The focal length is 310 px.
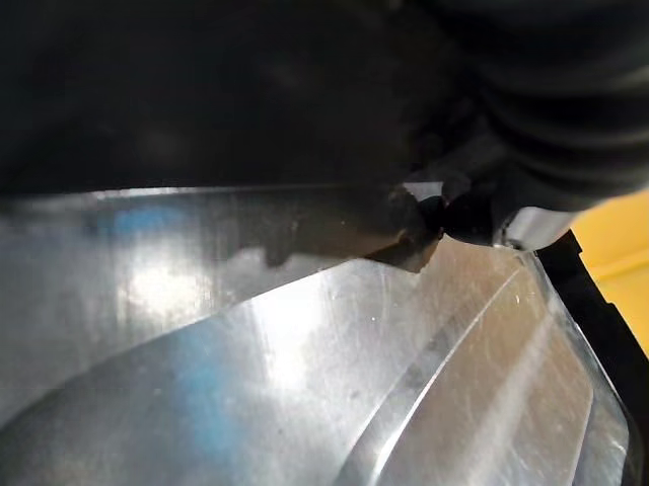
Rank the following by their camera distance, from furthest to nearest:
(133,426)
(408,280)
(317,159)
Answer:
(408,280)
(317,159)
(133,426)

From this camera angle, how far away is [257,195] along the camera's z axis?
69mm

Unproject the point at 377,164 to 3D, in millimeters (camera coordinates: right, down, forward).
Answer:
(11, -22, 77)

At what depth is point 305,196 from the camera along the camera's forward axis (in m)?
0.083

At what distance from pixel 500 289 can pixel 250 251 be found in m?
0.124

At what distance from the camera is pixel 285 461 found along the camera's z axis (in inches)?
2.37

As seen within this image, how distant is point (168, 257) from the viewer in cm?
5.4

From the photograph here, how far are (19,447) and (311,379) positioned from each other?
0.142 ft

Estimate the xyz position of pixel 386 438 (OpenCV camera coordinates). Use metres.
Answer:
(0.013, 0.045, 0.074)

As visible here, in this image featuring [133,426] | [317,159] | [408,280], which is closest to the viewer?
[133,426]

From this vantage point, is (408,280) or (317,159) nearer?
(317,159)

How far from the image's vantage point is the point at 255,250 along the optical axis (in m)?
0.064

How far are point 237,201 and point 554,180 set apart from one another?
6.4 centimetres

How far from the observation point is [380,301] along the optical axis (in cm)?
8.1

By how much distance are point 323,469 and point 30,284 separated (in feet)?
0.206

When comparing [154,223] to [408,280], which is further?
[408,280]

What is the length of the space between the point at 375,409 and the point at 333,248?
38 mm

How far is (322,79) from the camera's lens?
47 mm

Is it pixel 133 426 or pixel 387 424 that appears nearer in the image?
pixel 133 426

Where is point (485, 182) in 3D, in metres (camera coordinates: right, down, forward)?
(0.042, -0.019, 0.085)

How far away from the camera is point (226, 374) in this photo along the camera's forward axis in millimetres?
54

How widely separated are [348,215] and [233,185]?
30 mm

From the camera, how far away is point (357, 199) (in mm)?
84
